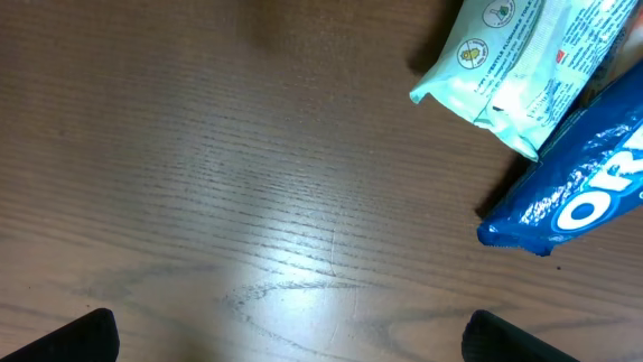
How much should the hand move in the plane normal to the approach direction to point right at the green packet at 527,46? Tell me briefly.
Move the gripper 4.3in to the right and 2.5in up.
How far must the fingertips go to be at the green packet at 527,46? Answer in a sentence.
Right now, the green packet at 527,46 is 6.5in from the gripper tips.
